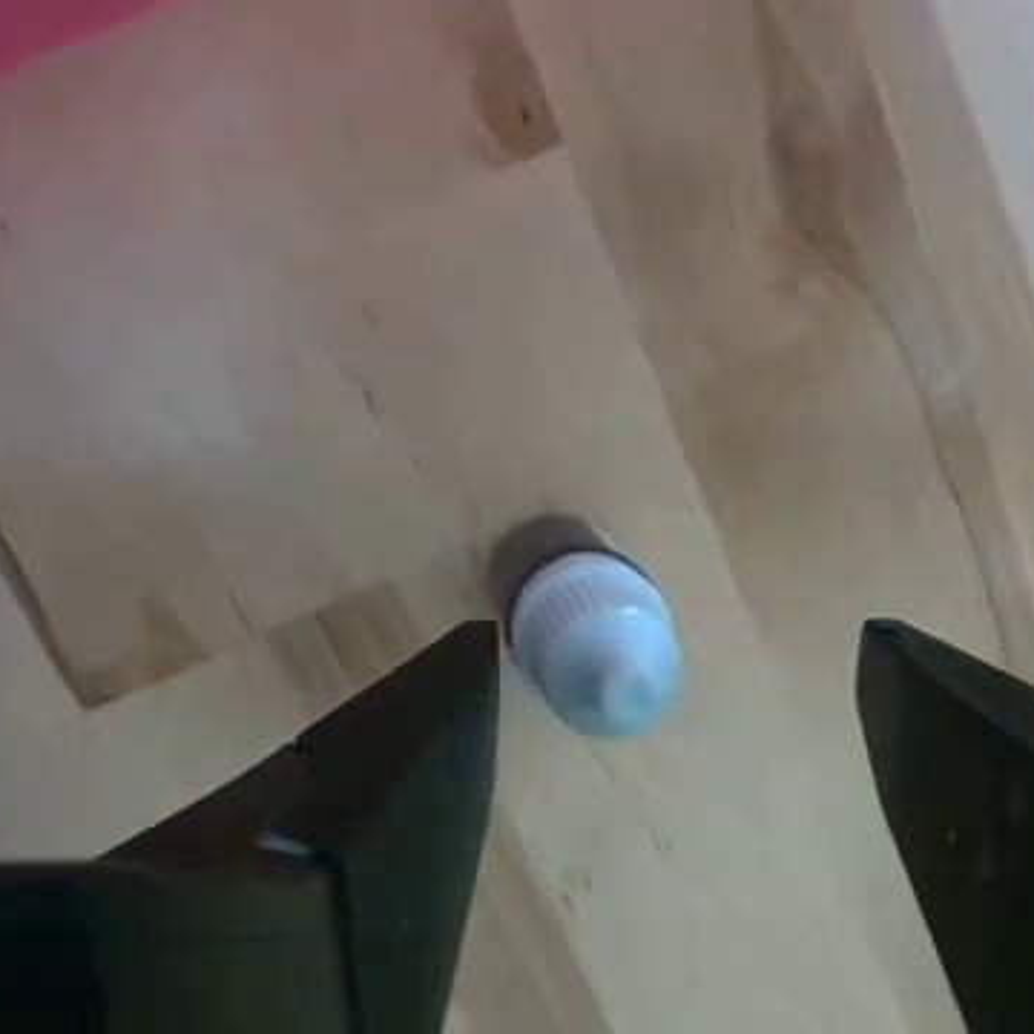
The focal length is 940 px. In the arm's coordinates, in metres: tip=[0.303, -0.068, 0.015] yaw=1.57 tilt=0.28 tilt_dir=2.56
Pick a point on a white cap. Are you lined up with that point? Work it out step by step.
White cap: at (598, 659)
Going straight down, the gripper lands at: (653, 623)
Gap right in the image ≈ -0.012 m
Gap up in the image ≈ 0.003 m
Image right, in the arm's axes = (cos(yaw), sin(yaw)) = (cos(1.57), sin(1.57)) = (0.001, 1.000)
Image up, in the arm's axes = (-sin(yaw), cos(yaw)) = (-1.000, 0.001)
Move = gap right × image right + gap up × image up = -0.012 × (0.001, 1.000) + 0.003 × (-1.000, 0.001) = (-0.003, -0.012) m
New position = tip + move = (0.303, -0.068) + (-0.003, -0.012) = (0.300, -0.080) m
Length of the move = √((-0.003)² + (-0.012)²) = 0.012 m
Lined up (within 0.02 m)? 0.012 < 0.02, so yes
